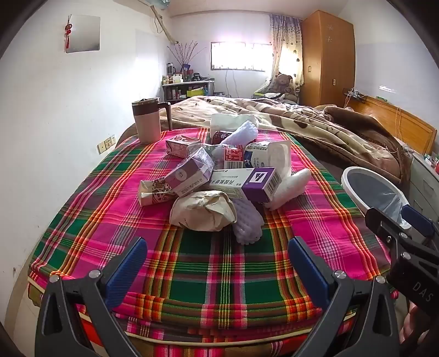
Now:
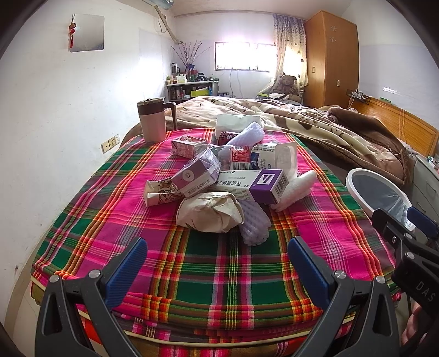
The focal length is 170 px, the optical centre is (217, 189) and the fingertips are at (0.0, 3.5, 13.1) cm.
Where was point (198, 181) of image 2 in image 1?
[191, 180]
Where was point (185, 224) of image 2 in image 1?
[179, 223]
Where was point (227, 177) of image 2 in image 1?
[220, 176]
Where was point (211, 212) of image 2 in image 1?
[203, 210]
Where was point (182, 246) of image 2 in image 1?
[175, 245]
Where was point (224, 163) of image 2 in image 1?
[218, 163]
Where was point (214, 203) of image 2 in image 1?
[206, 202]
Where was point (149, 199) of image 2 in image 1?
[143, 199]
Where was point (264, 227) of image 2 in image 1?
[257, 225]
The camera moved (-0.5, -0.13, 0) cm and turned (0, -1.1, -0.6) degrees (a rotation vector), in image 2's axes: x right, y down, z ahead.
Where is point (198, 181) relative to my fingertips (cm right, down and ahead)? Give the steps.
In image 1: (191, 180)
Lens distortion: small
With the camera's turn undone = (191, 180) rotated by (0, 1.1, 0.6) degrees = (194, 180)
Parallax in x = 194 - 198 = -4 px, too small to triangulate
Depth ≈ 21.3 cm
Right of the camera = (x - centre x) * depth / focal length = (198 - 217) * 21.3 / 170 = -2.4 cm
Down from the camera = (y - centre y) * depth / focal length = (181 - 189) * 21.3 / 170 = -1.0 cm
Offset = (right, down, depth) - fingertips = (-2.4, -1.0, 21.3) - (0.0, 3.5, 13.1) = (-2.4, -4.5, 8.2) cm
Between the fingers? no
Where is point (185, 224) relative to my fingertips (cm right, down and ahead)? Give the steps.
In image 1: (179, 223)
Lens distortion: small
With the camera's turn undone = (179, 223) rotated by (0, 1.1, 0.6) degrees = (182, 222)
Parallax in x = 182 - 185 = -3 px, too small to triangulate
Depth ≈ 20.7 cm
Right of the camera = (x - centre x) * depth / focal length = (185 - 217) * 20.7 / 170 = -3.9 cm
Down from the camera = (y - centre y) * depth / focal length = (224 - 189) * 20.7 / 170 = 4.3 cm
Offset = (right, down, depth) - fingertips = (-3.9, 4.3, 20.7) - (0.0, 3.5, 13.1) = (-3.9, 0.8, 7.6) cm
Between the fingers? no
